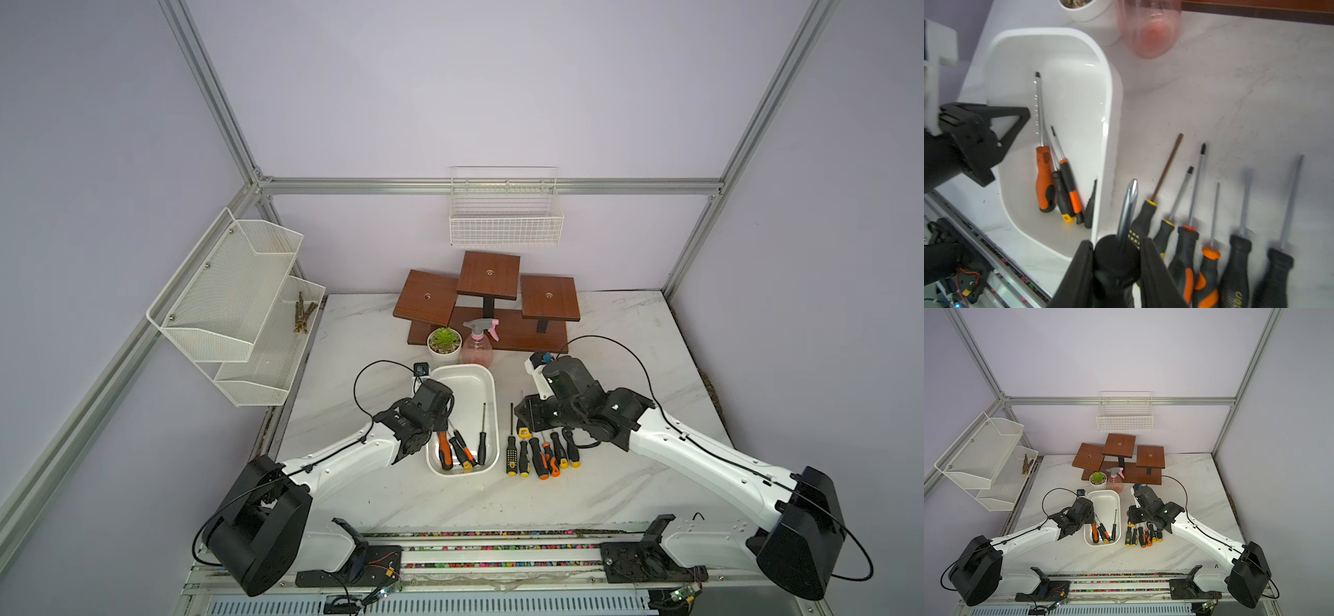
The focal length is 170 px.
**camera to the storage box at x=1112, y=107 distance pls**
The camera is 151mm from the storage box at x=1112, y=107.

**What's the distance from my viewpoint to the orange-handled driver at x=1045, y=181?**
Looks like 257mm.

**what depth is the white plant pot at x=1095, y=26 at**
About 267mm from the camera.

**Find how much deeper pixel x=1039, y=199 is than the screwdriver at x=1128, y=206 in this image.**
By about 172mm.

**What's the length of the vector from the white plant pot at x=1095, y=26 to the screwdriver at x=1128, y=206?**
About 284mm.

**How far is pixel x=934, y=202 from where the picture was taken?**
394mm.

**What depth would a depth sensor at the camera report for pixel x=1016, y=242?**
Estimated at 307mm.

**the depth at pixel x=1002, y=25?**
Approximately 420mm.

